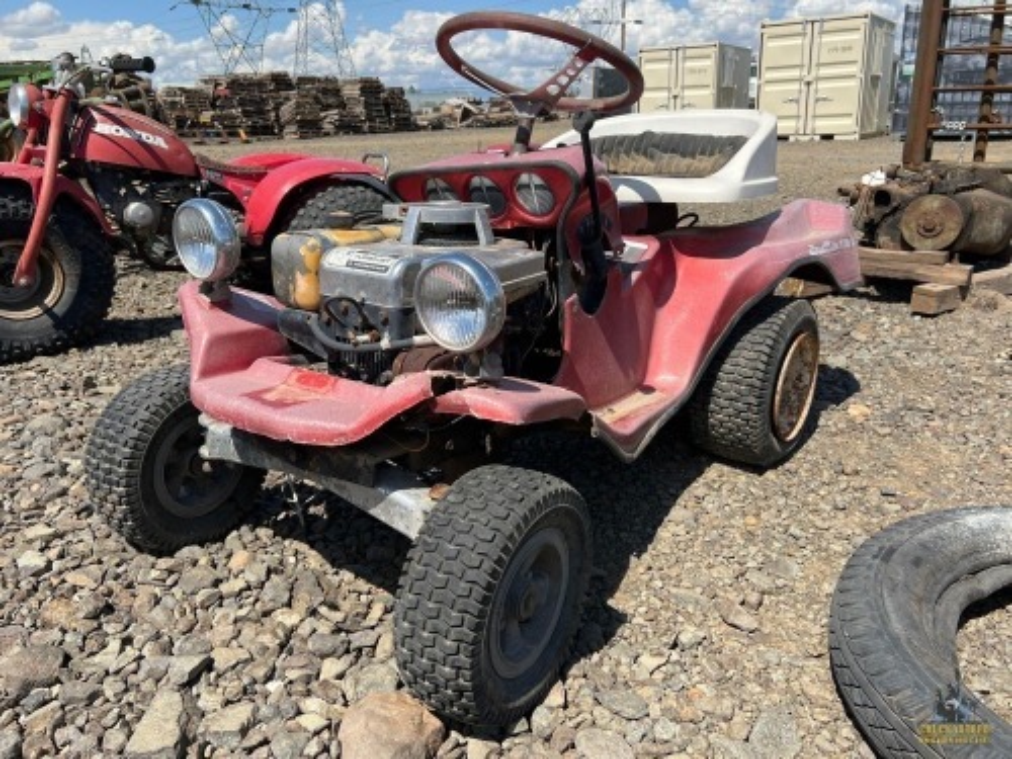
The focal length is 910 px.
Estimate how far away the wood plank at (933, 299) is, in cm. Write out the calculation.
Edges: (910, 297), (962, 302)
Real size ≈ 31.6 cm
Apparent size = sqrt((962 - 910)^2 + (302 - 297)^2) = 52 px
Distance from the camera = focal length * real size / apparent size = 910 * 31.6 / 52 = 553.0 cm
